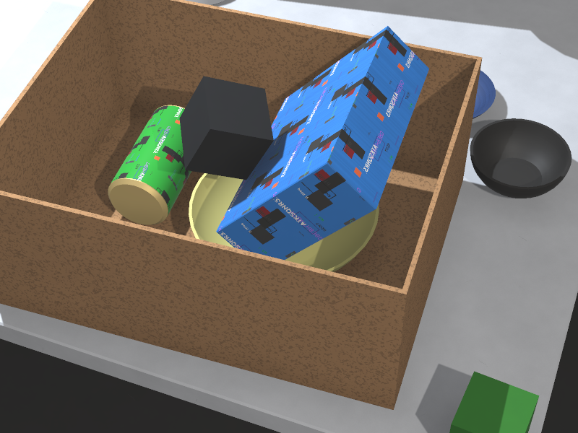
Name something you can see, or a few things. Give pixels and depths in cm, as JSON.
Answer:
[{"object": "cube", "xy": [225, 128], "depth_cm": 93.3}, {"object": "bowl", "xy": [519, 157], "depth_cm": 115.2}]

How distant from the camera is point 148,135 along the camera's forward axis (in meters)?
1.095

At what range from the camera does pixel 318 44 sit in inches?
41.64

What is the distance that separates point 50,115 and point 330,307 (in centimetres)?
36.8

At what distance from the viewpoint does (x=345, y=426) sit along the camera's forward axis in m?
0.938

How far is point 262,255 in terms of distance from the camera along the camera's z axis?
850 mm

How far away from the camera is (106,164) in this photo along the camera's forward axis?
115.7 cm

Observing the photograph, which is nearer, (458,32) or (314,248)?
(314,248)

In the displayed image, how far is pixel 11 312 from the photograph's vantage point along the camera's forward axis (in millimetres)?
1027

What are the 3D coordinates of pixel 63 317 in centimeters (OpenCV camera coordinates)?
(-21.6, 9.7, 101.4)

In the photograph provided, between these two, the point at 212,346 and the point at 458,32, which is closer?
the point at 212,346

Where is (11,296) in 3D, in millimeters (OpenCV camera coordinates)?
(-268, 77, 1017)

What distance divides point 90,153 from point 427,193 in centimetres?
36.9

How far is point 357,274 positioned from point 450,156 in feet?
0.601

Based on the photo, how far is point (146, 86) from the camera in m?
1.182

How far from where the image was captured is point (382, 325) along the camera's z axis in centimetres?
86.1

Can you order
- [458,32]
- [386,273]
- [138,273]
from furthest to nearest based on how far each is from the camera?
[458,32] → [386,273] → [138,273]

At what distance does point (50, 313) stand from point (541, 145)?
54.6 centimetres
